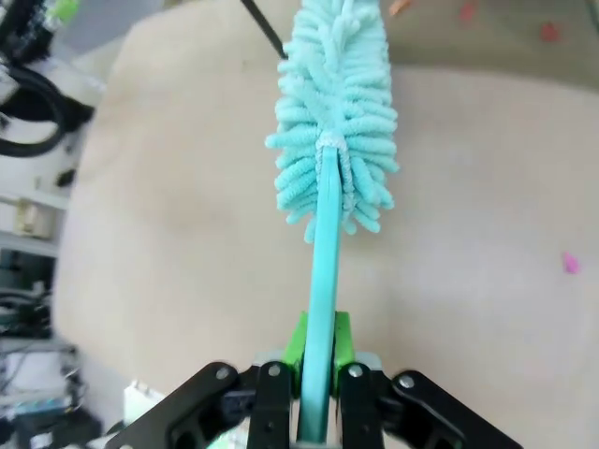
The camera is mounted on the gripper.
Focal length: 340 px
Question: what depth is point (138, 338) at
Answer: Approximately 17.1in

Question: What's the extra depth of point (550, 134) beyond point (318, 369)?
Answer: Approximately 5.1in

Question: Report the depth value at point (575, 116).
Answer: Approximately 8.7in

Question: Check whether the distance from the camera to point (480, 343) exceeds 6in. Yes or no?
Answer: Yes

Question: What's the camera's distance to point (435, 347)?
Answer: Approximately 10.3in

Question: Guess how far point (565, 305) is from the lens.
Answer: Approximately 8.4in

